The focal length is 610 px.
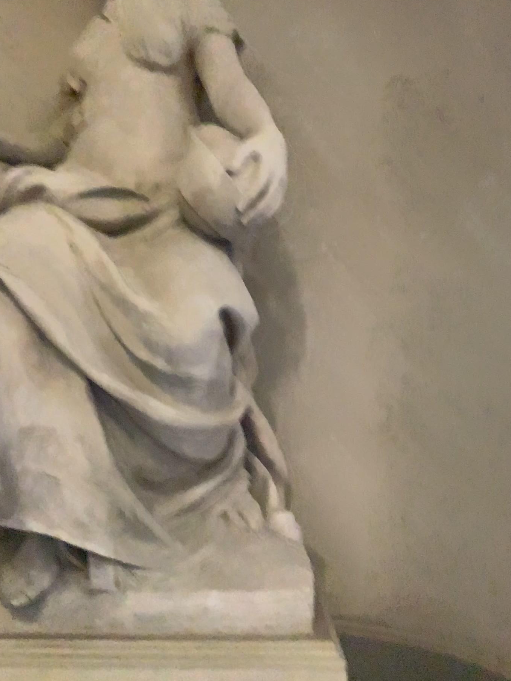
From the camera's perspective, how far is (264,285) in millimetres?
3020

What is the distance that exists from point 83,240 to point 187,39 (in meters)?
1.18

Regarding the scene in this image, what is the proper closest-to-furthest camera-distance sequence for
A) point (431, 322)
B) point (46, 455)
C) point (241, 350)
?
1. point (46, 455)
2. point (241, 350)
3. point (431, 322)

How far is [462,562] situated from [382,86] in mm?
2132

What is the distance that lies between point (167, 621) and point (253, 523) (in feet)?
1.68

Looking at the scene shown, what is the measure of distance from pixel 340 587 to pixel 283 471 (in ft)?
1.96

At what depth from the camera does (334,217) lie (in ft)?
9.59

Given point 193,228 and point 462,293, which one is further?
point 462,293

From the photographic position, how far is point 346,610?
274 cm

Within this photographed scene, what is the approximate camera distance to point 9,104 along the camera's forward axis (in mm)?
3048

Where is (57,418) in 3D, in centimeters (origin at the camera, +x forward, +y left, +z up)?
(179, 59, -23)

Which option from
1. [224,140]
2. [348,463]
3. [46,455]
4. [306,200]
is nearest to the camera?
[46,455]

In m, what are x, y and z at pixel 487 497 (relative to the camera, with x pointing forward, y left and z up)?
(2.35, -0.90, -0.61)

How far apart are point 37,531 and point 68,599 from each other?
30cm

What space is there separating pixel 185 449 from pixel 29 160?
1.71 m

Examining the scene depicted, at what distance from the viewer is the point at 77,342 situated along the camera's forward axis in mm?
1754

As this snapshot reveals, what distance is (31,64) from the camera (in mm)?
3102

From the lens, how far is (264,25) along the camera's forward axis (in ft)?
10.4

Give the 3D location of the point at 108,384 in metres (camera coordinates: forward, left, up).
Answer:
(1.78, 0.43, -0.13)

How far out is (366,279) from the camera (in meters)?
2.82

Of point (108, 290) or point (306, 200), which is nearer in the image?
point (108, 290)

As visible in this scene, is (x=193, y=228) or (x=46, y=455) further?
(x=193, y=228)

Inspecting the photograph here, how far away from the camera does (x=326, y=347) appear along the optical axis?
288cm
